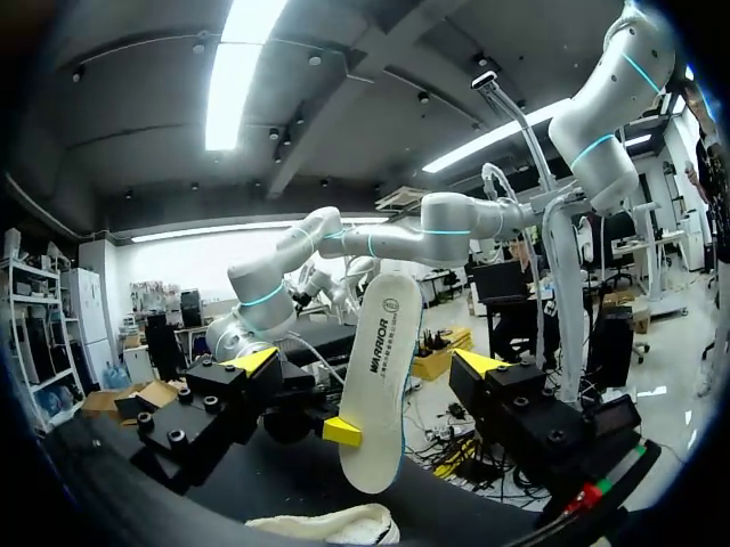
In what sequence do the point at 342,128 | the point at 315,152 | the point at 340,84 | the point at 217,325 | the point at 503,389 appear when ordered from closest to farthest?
1. the point at 503,389
2. the point at 217,325
3. the point at 340,84
4. the point at 342,128
5. the point at 315,152

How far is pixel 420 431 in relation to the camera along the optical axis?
130.9cm

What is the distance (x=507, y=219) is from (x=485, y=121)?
142.52 inches

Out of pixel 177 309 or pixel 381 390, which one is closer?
pixel 381 390

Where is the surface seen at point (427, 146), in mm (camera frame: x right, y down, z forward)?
(1150, -2326, 4137)

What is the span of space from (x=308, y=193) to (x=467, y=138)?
11.246 ft

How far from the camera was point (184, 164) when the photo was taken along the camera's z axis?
109.81 inches

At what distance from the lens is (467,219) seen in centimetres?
53.6

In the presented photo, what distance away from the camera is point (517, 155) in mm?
3853

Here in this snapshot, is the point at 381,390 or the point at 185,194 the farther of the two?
the point at 185,194

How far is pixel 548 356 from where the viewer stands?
1494mm

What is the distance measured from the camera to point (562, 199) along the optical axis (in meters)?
0.532

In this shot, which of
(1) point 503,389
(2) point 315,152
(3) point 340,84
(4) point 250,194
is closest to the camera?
(1) point 503,389

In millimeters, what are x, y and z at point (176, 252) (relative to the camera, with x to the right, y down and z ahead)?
(-3708, -284, 3597)

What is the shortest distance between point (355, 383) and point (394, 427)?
2.42 inches

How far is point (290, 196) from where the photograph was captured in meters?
4.597

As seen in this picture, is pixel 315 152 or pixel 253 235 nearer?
pixel 315 152

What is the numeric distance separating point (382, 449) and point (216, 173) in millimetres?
4554

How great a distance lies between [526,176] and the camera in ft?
13.661

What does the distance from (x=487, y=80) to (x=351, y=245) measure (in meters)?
0.665

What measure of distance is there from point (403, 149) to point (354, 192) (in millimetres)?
1627

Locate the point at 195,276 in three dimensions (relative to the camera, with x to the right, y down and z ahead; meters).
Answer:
(-3.302, 0.180, 3.788)

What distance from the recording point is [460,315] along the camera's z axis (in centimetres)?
436.2
